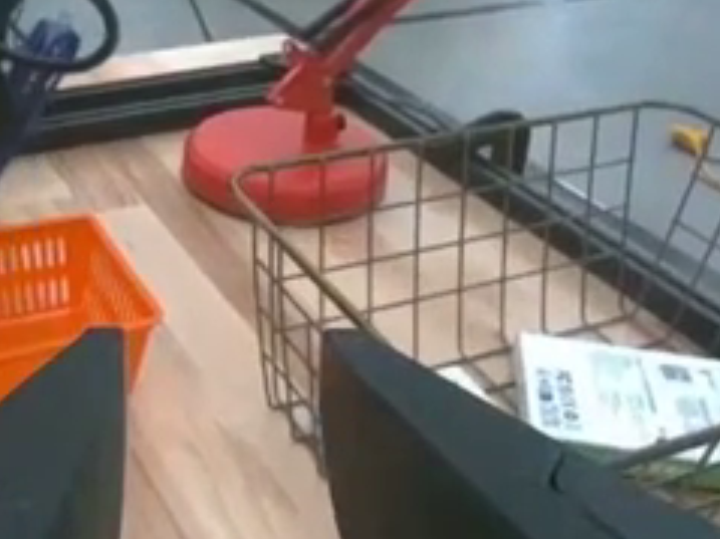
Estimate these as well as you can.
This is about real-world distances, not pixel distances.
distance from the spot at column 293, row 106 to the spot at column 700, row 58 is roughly 308.2 centimetres
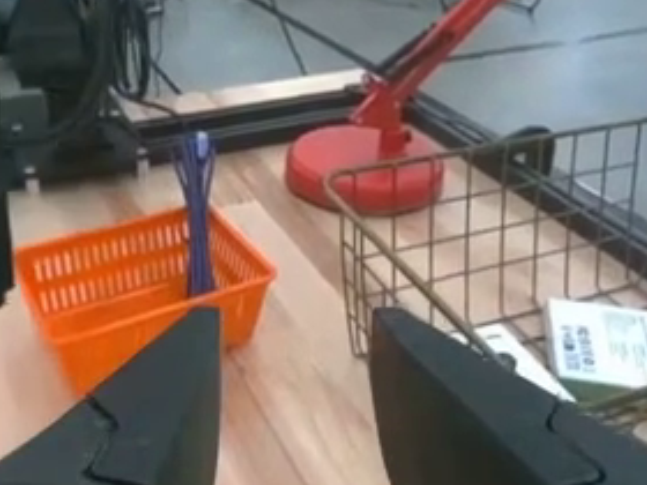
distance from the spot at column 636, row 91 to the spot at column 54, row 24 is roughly 323.7 centimetres
